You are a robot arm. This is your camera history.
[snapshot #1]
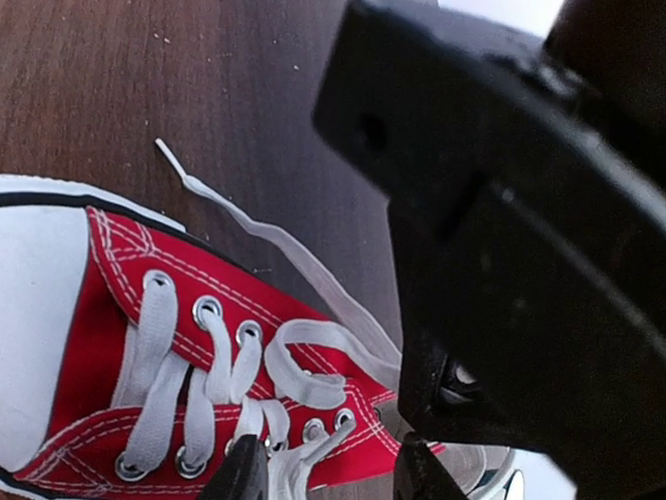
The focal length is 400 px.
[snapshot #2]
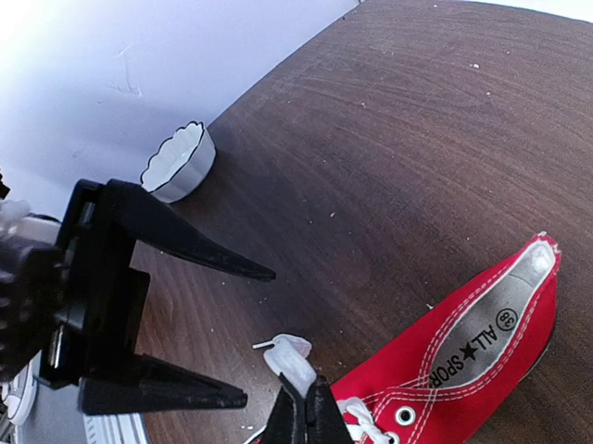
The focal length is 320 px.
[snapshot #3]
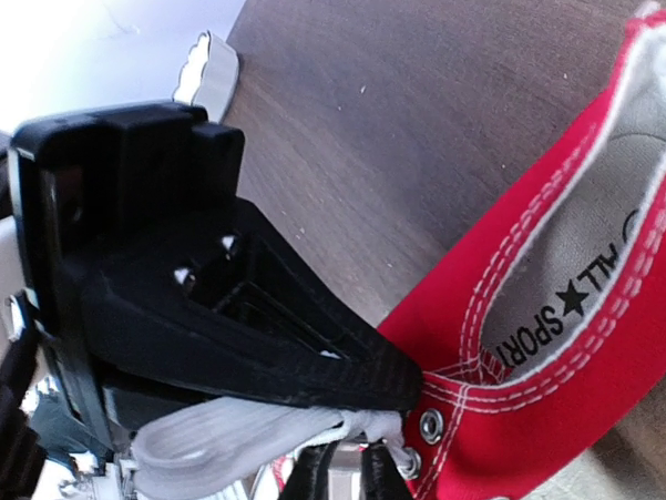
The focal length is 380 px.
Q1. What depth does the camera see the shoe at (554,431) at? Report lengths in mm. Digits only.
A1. 73

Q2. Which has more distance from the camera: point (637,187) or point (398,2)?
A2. point (398,2)

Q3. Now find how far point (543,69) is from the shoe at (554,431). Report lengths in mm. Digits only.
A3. 126

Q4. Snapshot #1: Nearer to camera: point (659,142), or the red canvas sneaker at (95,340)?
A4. point (659,142)

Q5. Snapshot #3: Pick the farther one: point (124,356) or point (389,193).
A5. point (389,193)

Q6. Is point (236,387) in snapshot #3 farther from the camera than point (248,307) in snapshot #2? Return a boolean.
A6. false

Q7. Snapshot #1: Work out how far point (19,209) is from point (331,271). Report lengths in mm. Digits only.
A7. 175

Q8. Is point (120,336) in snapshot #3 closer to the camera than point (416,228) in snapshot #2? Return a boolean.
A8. true

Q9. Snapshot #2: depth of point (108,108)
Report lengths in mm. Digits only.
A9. 481

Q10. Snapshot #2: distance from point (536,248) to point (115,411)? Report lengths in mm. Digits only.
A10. 196

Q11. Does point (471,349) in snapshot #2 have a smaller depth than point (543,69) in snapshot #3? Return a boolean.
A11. false

